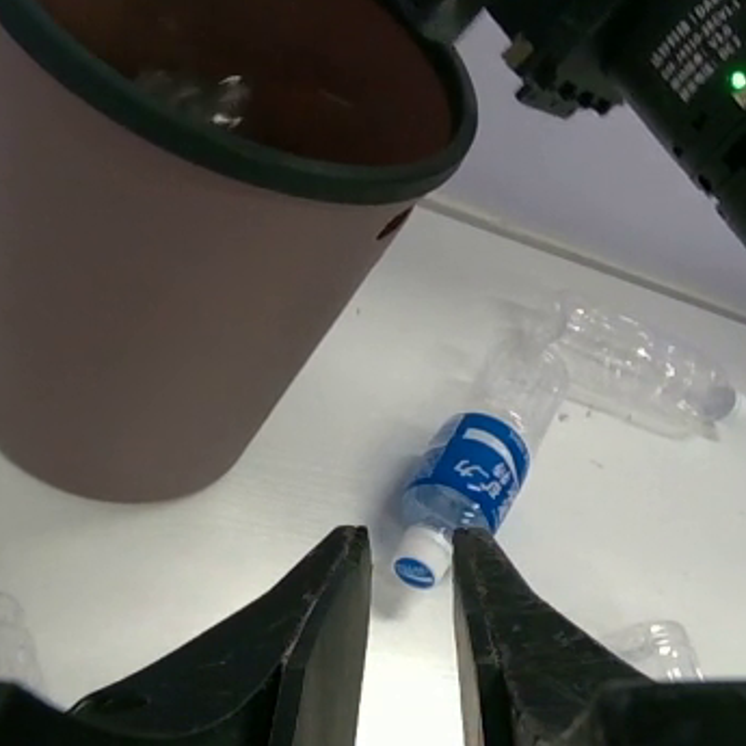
Q: For alignment with the bottle at (x=465, y=483), would you move the gripper left or right?
A: right
Q: How far must the end effector move forward until its tips are level with the bottle at (x=465, y=483)? I need it in centimetres.
A: approx. 21.3 centimetres
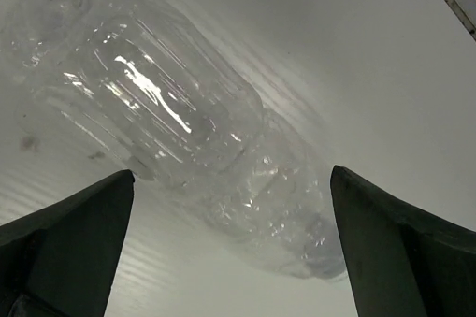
Q: For alignment with the bottle at (x=103, y=54), would you move the gripper left or right?
A: left
Q: How far must the end effector move forward until its tips are level with the bottle at (x=103, y=54)? I need it in centimetres.
A: approx. 5.9 centimetres
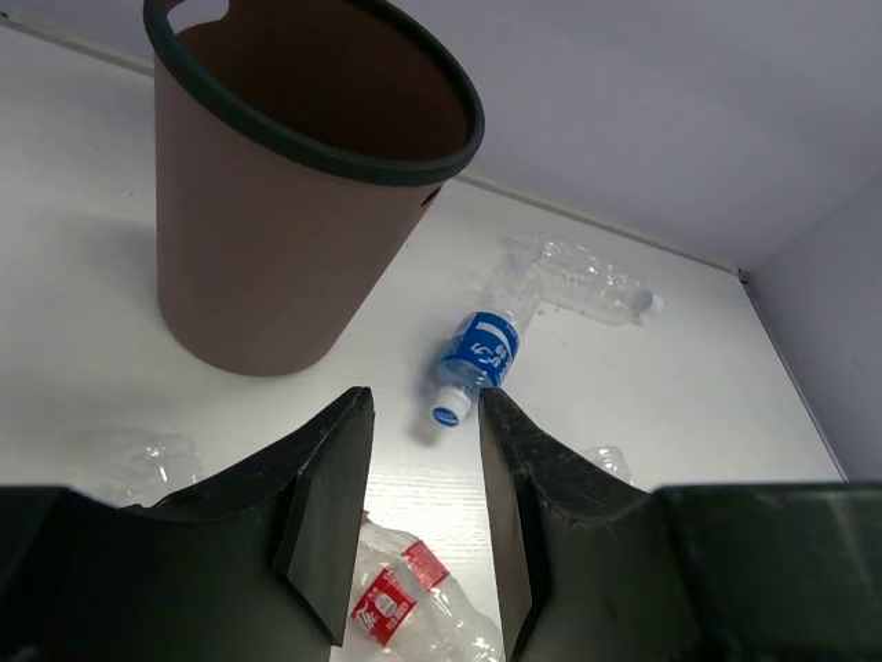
Q: For alignment with the bottle at (x=485, y=344), would you move the gripper left or right?
A: right
Q: How far must the end effector move forward until its tips are level with the bottle at (x=485, y=344)? I need it in centimetres.
A: approx. 22.5 centimetres
